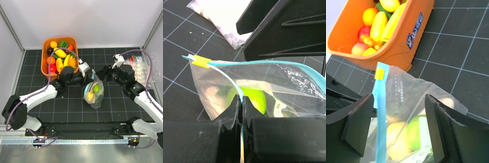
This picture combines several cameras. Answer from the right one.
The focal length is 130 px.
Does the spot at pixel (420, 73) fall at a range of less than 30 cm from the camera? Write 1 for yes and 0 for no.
0
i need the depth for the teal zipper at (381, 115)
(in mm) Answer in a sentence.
The depth of the teal zipper at (381, 115) is 159 mm.
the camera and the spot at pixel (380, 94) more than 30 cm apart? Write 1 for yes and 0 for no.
0
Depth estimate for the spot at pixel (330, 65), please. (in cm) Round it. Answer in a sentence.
Along the camera's viewing axis, the spot at pixel (330, 65) is 66 cm out.
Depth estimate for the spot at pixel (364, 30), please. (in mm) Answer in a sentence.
Seen from the camera, the spot at pixel (364, 30) lies at a depth of 476 mm.
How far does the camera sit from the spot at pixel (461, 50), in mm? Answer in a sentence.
The spot at pixel (461, 50) sits 401 mm from the camera.
